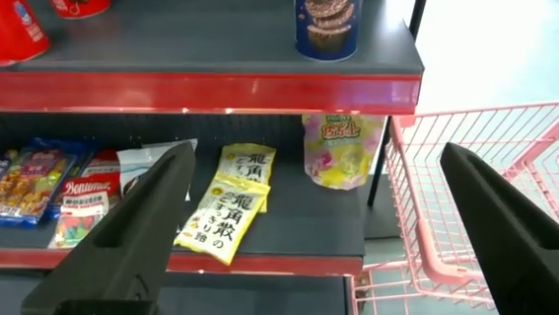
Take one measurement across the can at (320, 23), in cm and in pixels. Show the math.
Real size ≈ 5.8 cm
Endpoints: (296, 23), (358, 23)
Apparent size = 358 − 296 = 62 px
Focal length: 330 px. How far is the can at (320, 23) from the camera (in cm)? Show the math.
Distance = focal length × real size / apparent size = 330 × 5.8 / 62 = 30.9 cm
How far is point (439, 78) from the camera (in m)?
2.05
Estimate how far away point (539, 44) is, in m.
2.28
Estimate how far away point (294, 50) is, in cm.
34.4
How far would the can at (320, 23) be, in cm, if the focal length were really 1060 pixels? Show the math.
Distance = focal length × real size / apparent size = 1060 × 5.8 / 62 = 99.2 cm
